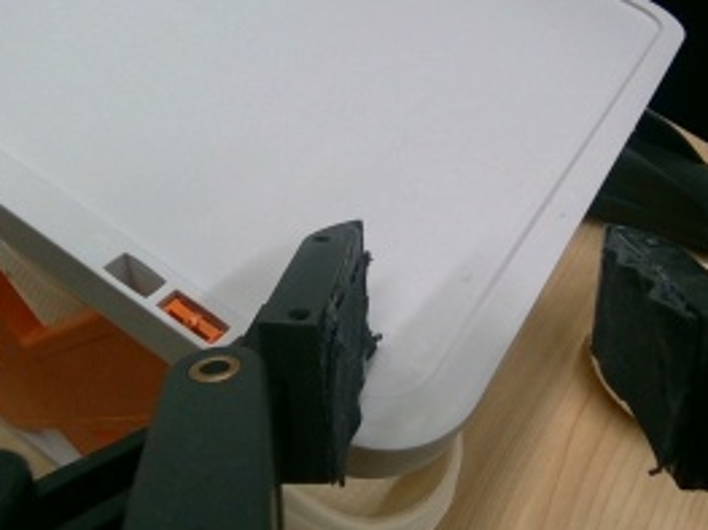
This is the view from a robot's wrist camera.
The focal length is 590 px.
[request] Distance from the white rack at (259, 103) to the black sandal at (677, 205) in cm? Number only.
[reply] 33.5
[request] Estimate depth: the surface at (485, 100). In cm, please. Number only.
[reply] 17.4
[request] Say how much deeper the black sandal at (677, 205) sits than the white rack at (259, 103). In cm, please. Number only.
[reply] 22.4
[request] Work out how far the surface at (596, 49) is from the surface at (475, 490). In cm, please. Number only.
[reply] 19.9
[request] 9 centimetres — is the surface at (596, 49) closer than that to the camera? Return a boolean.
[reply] false
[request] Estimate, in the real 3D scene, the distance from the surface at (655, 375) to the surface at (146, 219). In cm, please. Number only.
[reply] 9.3
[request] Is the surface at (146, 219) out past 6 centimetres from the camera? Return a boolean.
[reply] true
